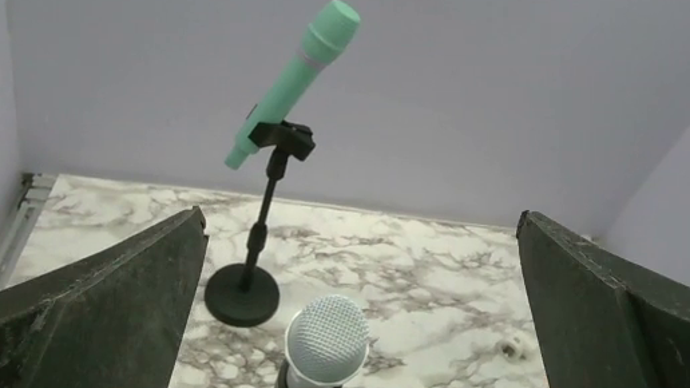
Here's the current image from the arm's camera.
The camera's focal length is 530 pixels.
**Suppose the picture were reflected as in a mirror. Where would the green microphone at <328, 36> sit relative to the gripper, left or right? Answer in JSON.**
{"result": "right"}

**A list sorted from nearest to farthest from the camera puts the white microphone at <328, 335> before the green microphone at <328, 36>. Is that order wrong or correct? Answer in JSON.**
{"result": "correct"}

